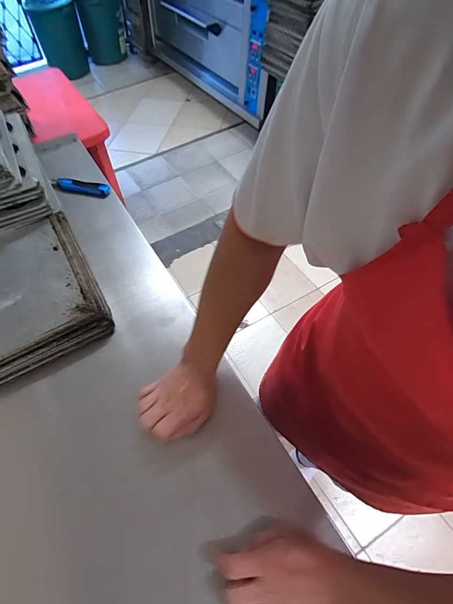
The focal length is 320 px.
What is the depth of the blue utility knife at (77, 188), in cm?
82.6
